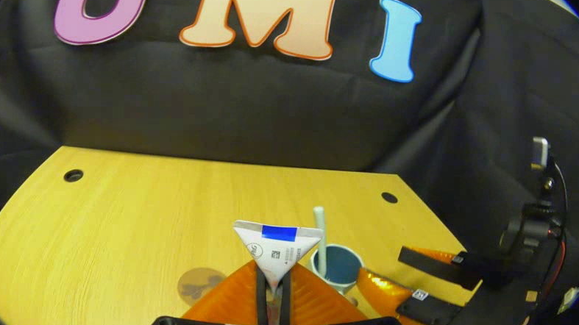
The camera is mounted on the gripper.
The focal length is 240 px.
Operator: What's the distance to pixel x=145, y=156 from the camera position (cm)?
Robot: Roughly 53.1 cm
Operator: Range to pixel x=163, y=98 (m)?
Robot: Roughly 0.457 m
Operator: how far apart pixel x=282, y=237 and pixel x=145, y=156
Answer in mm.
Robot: Roughly 553 mm
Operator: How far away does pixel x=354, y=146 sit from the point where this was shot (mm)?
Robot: Roughly 675 mm
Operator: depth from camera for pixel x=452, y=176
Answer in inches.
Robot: Roughly 26.5 in
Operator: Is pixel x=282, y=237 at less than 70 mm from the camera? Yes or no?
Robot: No
